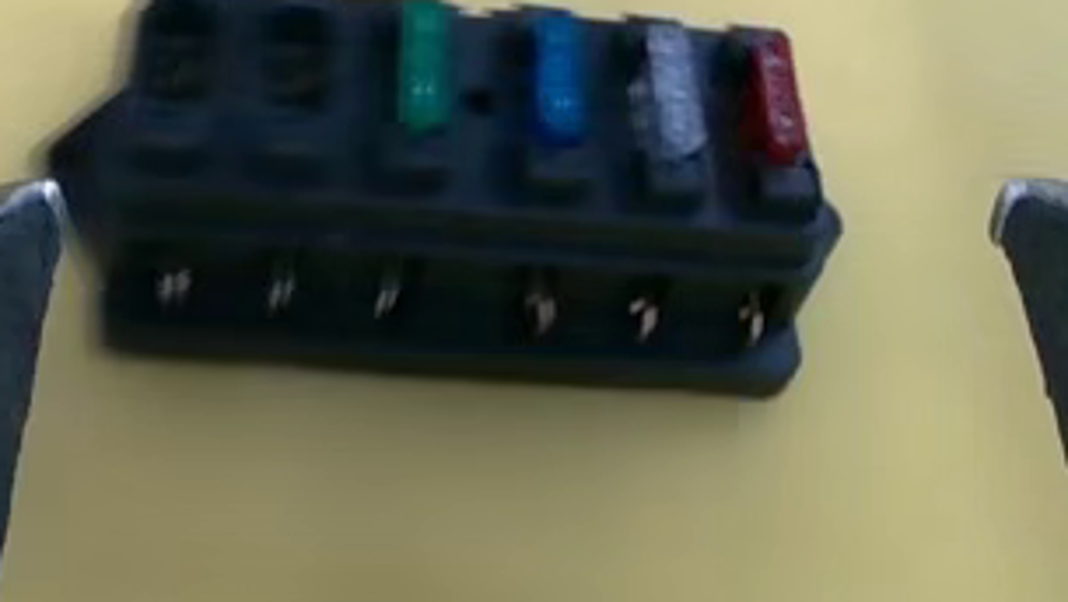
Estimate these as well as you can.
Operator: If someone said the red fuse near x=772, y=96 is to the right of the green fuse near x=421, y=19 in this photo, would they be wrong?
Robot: No
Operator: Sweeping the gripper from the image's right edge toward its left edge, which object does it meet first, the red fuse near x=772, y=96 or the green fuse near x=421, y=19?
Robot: The red fuse
